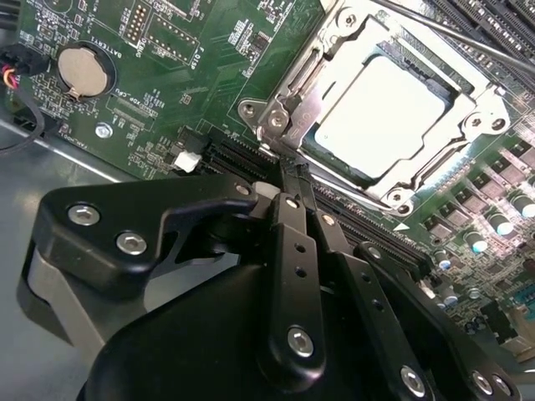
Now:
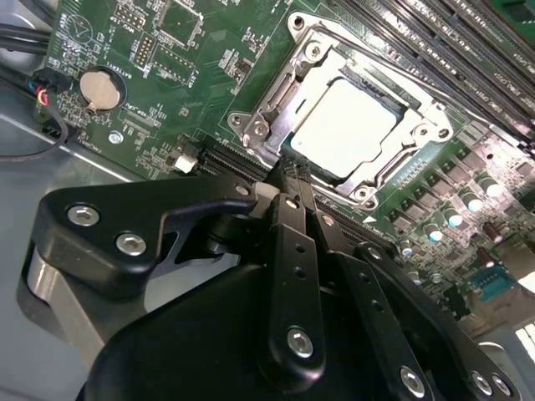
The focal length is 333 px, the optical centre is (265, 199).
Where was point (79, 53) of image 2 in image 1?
[57, 25]
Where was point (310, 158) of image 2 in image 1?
[336, 154]
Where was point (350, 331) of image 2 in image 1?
on the gripper
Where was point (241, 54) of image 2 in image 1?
[256, 26]
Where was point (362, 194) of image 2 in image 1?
[396, 197]
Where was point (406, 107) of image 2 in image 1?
[457, 92]
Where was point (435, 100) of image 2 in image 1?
[491, 83]
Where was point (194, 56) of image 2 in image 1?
[198, 29]
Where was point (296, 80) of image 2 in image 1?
[324, 58]
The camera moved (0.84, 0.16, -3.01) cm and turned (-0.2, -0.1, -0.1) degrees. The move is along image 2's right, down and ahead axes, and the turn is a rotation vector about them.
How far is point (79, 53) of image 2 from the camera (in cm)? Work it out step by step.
Match in image 1: (57, 25)
Lens distortion: small
Corrected for the turn = (57, 25) rotated by (0.2, 0.1, 0.1) degrees = (58, 23)
Disparity in y = 23 − 53 = -30 px
Pixels from centre = 23 − 199 = -176 px
Depth = (focal length × move down − pixels from centre × move ahead) ÷ disparity = (333 × 0.16 − (-176) × (-3.01)) ÷ (-30) = (53.28 − 529.76) ÷ (-30) = -476.48 ÷ (-30) = 15.9 cm
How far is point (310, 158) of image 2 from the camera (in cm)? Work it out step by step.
Match in image 1: (336, 154)
Lens distortion: small
Corrected for the turn = (336, 154) rotated by (0.2, 0.1, 0.1) degrees = (337, 153)
Disparity in x = 337 − 310 = 27 px
Pixels from centre = 337 − 265 = 72 px
Depth = (focal length × move right − pixels from centre × move ahead) ÷ disparity = (333 × 0.84 − 72 × (-3.01)) ÷ 27 = (279.72 − (-216.72)) ÷ 27 = 496.44 ÷ 27 = 18.4 cm
